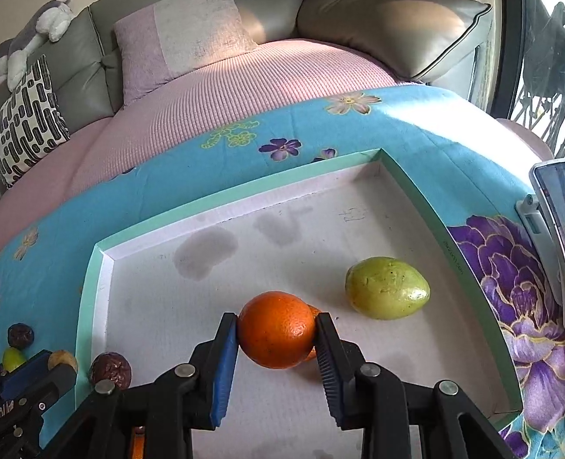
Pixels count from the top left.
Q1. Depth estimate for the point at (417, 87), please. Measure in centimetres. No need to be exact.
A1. 35

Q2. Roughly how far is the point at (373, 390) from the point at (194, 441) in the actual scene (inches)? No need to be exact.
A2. 5

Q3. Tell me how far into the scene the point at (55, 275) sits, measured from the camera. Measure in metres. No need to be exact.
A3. 0.26

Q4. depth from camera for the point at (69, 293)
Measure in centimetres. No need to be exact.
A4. 23

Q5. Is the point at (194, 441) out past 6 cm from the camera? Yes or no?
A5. yes

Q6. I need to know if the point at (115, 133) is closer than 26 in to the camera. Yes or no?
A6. yes

